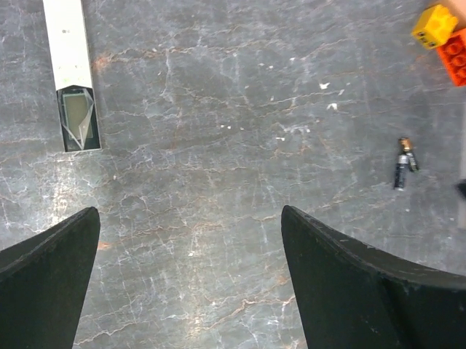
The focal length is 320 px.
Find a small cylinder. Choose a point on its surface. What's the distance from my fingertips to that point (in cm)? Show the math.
Where the fingertips would meet: at (189, 214), depth ≈ 14.9 cm
Small cylinder: at (401, 163), depth ≈ 36.0 cm
Ahead = object depth - fingertip depth = 36.0 - 14.9 = 21.1 cm
Right of the fingertips ≈ 24.2 cm
Down from the fingertips ≈ -3.2 cm
Distance = √(ahead² + right² + down²) = √(21.1² + 24.2² + (-3.2)²) = 32.3 cm
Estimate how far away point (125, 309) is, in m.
0.30
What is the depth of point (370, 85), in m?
0.35
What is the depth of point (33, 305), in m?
0.09
